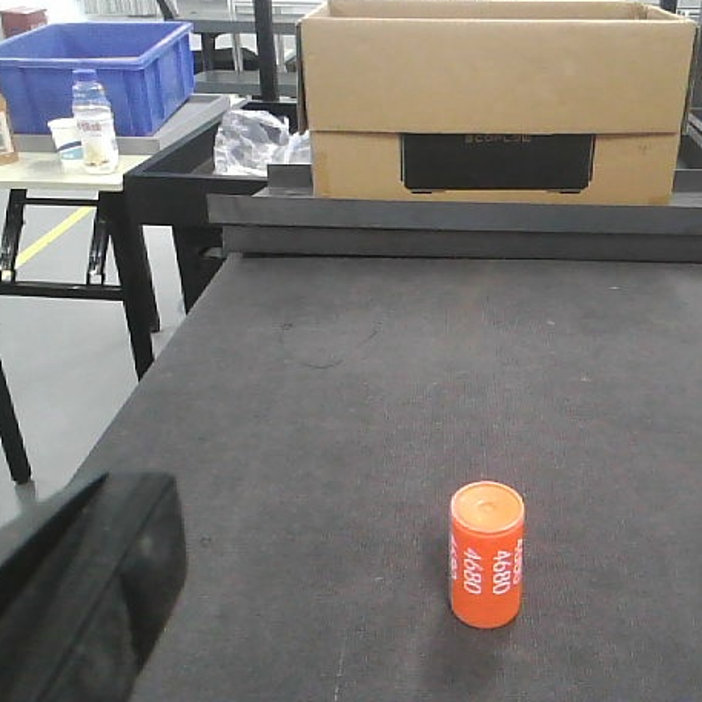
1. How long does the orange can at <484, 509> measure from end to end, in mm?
88mm
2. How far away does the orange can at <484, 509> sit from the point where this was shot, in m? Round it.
0.46m
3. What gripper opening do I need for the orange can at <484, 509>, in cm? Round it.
4cm
